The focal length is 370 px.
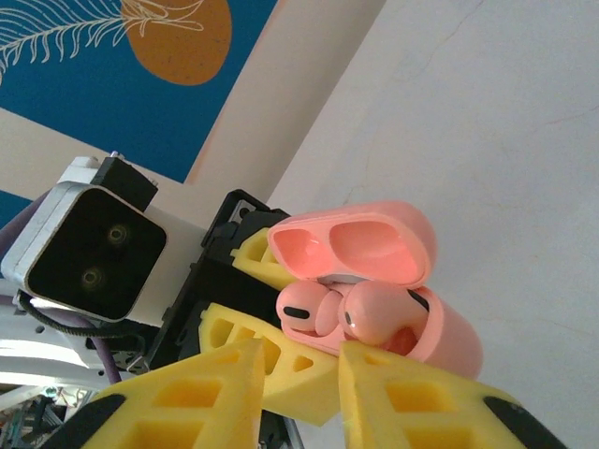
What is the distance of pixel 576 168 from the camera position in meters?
0.26

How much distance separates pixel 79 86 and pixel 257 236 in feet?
1.74

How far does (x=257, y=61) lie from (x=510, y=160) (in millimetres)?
440

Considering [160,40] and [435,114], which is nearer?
[435,114]

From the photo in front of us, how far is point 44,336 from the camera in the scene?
266mm

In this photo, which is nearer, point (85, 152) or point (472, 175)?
point (472, 175)

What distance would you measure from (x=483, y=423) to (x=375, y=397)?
1.7cm

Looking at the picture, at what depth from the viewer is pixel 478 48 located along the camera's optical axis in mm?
370

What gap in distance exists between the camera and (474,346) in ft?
0.28

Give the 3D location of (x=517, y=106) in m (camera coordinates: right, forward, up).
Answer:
(0.188, 0.311, 0.101)

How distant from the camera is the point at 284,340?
0.12m

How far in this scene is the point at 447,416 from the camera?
5.8cm

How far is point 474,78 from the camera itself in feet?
1.18

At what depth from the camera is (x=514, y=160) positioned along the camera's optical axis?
29.6 centimetres

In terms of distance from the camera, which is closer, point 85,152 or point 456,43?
point 456,43

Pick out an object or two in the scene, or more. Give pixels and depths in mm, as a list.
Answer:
- earbuds (378, 312): 83 mm

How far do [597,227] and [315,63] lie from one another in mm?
515

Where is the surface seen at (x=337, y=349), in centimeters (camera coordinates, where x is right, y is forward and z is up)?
(1.1, 9.9, -3.4)
